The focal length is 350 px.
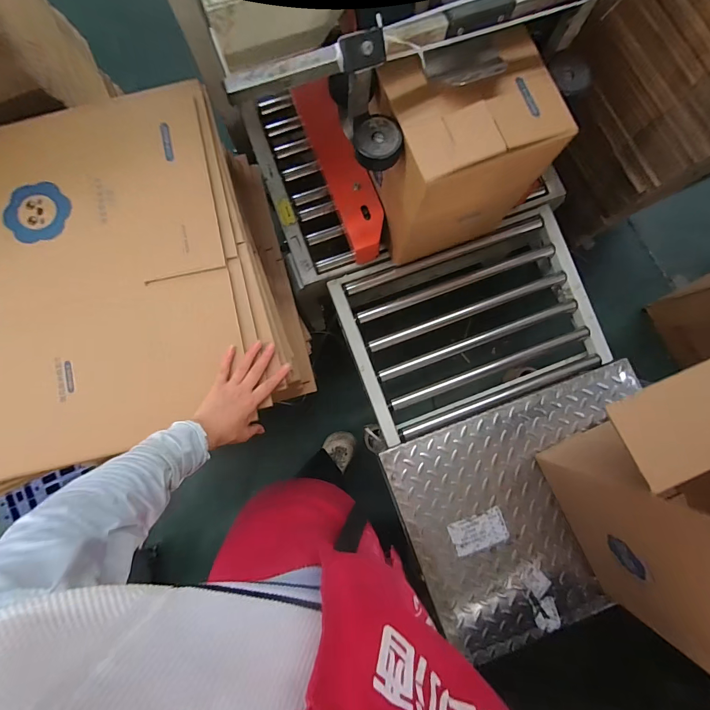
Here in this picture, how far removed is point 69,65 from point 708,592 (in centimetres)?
163.3

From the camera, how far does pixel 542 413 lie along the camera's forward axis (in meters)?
0.841

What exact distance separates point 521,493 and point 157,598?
2.643ft

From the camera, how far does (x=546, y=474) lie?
2.647 ft

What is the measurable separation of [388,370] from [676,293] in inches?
51.46

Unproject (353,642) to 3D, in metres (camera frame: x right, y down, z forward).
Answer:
(-0.001, 0.173, 0.210)

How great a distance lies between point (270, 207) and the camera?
0.885 metres

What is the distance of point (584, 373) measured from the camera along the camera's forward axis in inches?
33.96

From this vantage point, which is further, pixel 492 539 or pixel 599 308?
pixel 599 308

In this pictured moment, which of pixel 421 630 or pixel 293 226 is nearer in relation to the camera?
pixel 421 630

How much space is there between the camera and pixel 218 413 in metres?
0.515

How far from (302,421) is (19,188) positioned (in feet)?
3.288

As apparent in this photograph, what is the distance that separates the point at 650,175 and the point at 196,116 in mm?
1015

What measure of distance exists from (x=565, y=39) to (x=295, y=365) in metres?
0.744

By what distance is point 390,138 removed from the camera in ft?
1.806

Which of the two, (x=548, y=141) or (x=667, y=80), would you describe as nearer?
(x=548, y=141)

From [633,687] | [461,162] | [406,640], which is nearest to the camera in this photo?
[406,640]

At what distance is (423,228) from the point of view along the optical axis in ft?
2.283

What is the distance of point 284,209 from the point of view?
2.884 ft

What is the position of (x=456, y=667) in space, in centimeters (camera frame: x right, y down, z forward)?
(7.3, 22.6, 25.3)

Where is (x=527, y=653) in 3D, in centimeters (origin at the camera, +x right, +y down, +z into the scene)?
(65.7, 113.6, 133.0)

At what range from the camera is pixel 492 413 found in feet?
2.741

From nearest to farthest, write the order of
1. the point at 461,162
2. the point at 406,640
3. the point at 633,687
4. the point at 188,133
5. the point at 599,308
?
the point at 406,640 → the point at 461,162 → the point at 188,133 → the point at 633,687 → the point at 599,308
